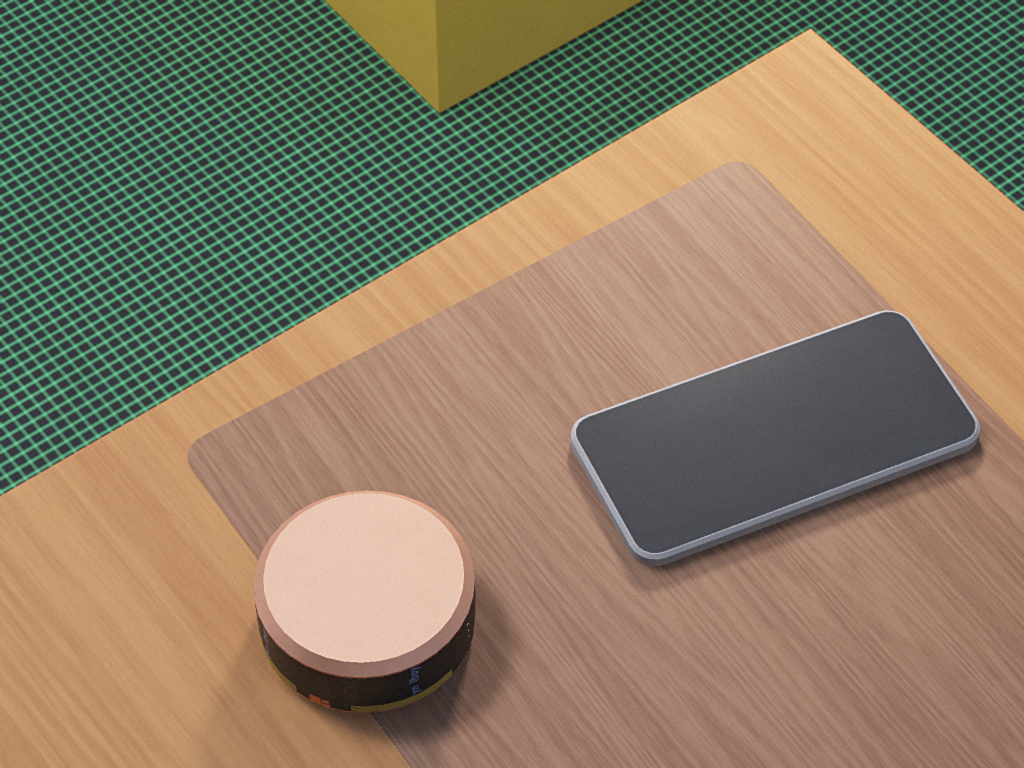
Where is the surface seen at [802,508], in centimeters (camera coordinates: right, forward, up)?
(11.8, 104.2, -5.0)

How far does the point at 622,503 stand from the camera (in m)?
1.040

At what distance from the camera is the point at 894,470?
1.051 meters

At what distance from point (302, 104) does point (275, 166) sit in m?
0.080

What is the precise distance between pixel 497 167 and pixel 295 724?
4.556 ft

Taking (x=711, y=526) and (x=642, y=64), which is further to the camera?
(x=642, y=64)

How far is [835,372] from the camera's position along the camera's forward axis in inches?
42.51

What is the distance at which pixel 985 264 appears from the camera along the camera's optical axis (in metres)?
1.126

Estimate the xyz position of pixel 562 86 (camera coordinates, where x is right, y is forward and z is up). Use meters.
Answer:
(0.047, 2.397, 0.277)

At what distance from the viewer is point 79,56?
2421mm

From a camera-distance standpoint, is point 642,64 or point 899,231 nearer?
point 899,231

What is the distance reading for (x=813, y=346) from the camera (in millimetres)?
1088

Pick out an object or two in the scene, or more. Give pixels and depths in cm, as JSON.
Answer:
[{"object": "phone", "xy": [772, 437], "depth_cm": 105.9}]

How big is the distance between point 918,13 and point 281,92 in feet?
2.003

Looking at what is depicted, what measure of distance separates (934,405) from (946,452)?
23 millimetres

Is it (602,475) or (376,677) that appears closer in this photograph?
(376,677)

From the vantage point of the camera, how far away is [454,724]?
0.988 metres

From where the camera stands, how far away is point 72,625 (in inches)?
39.98
